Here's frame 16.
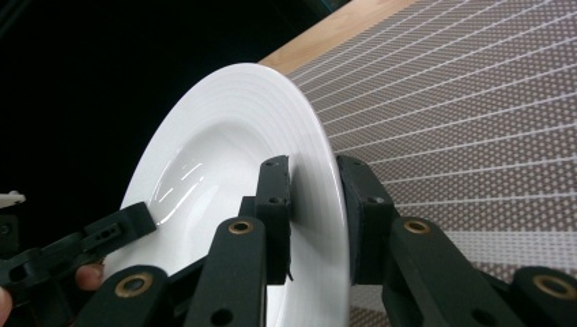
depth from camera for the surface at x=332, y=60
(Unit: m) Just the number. 0.234
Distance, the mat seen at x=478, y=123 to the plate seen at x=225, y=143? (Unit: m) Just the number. 0.134
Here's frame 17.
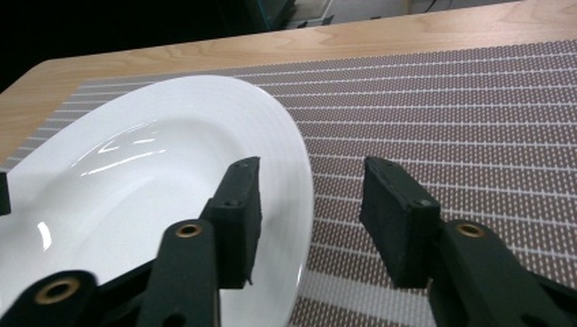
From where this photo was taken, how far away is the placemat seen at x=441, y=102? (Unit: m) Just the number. 0.165
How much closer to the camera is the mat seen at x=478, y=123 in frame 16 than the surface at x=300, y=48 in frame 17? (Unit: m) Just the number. 0.116
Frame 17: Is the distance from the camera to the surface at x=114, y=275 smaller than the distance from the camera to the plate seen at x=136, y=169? yes
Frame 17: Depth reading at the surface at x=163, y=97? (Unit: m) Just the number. 0.194
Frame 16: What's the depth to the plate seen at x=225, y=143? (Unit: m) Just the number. 0.184
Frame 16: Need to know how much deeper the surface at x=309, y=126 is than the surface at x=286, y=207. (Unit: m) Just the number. 0.028
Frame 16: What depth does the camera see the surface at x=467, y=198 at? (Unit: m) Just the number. 0.117
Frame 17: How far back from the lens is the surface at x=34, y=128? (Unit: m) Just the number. 0.306
